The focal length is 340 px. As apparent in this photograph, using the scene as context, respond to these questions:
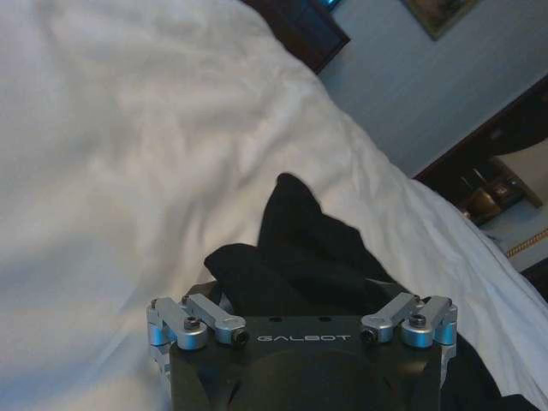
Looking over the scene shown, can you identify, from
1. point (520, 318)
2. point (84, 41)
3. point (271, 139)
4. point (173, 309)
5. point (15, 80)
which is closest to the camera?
point (173, 309)

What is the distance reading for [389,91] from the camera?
321.0cm

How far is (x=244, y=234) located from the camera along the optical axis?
0.279m

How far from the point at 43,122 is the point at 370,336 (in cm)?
19.0

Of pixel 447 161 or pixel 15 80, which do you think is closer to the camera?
pixel 15 80

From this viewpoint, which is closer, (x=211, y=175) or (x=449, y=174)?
(x=211, y=175)

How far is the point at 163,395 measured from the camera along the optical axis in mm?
149

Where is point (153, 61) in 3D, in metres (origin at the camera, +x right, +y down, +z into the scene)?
(-0.120, -0.147, 0.331)

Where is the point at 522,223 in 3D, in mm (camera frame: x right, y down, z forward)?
(1663, 92, 2253)

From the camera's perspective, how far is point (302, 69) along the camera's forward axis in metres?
1.156

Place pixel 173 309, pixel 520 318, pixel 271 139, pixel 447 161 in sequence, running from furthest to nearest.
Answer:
pixel 447 161
pixel 520 318
pixel 271 139
pixel 173 309

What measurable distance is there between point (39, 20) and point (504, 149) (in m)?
3.780

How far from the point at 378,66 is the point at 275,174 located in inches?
123.71

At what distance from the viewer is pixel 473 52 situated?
9.833 ft

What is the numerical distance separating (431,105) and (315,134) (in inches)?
121.79

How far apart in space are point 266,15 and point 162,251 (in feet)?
9.101

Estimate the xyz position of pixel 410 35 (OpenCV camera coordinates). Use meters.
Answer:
(1.193, -1.545, 2.961)

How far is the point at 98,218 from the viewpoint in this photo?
17.4cm

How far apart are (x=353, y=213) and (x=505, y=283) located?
753 mm

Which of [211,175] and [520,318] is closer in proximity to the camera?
[211,175]

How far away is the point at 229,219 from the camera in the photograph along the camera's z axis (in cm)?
27.9

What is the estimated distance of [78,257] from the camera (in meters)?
0.154

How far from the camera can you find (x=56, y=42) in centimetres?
22.1
